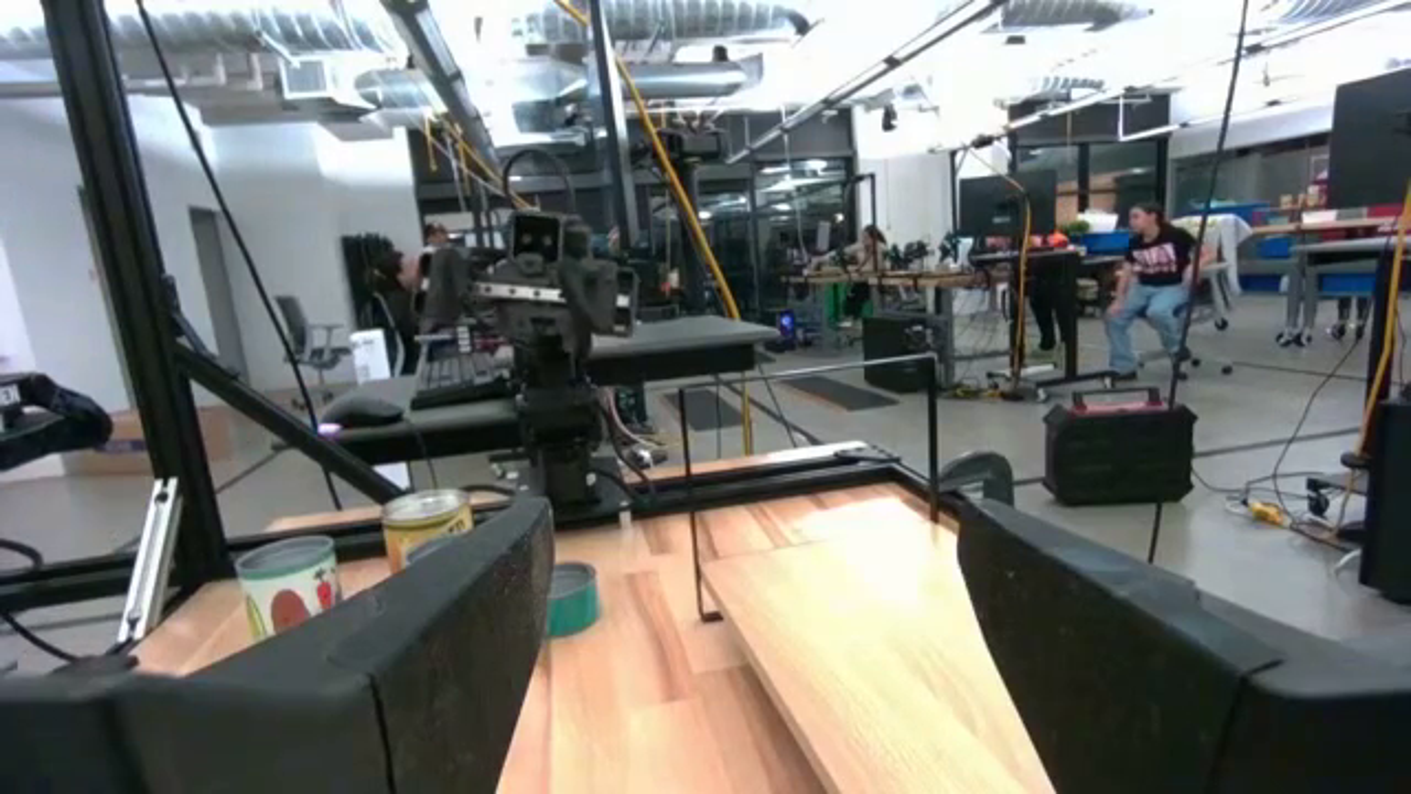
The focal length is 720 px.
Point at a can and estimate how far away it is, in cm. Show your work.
Location: (424, 517)
Opposite edges: (387, 540), (467, 494)
Size in pixels = sqrt((467 - 387)^2 + (540 - 494)^2) = 92 px
True size ≈ 6.7 cm
Depth = focal length * true size / size in pixels = 720 * 6.7 / 92 = 52.4 cm
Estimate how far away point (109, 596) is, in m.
0.680
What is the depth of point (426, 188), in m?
4.689
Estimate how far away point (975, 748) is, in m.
0.328
